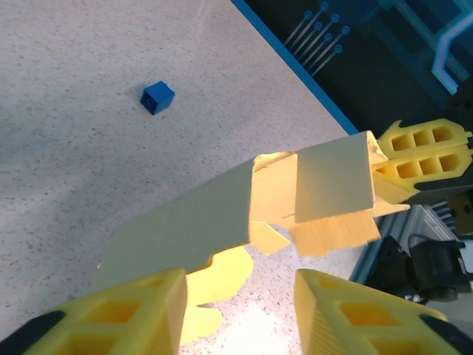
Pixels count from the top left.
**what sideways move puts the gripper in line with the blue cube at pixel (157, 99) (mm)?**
left by 129 millimetres

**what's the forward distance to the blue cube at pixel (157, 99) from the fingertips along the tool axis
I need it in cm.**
roughly 37.4 centimetres

